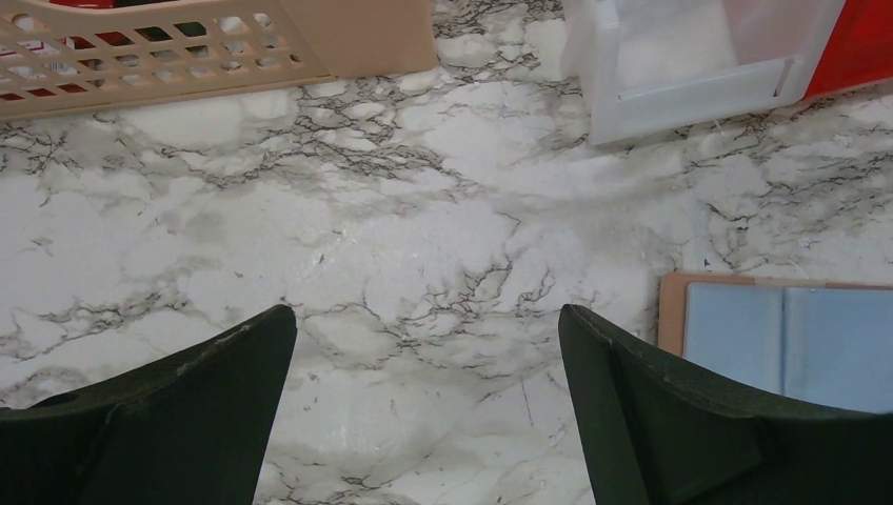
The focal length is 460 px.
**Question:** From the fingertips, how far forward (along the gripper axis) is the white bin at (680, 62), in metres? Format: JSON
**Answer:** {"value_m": 0.196}

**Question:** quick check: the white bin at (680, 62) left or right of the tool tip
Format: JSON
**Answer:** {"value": "right"}

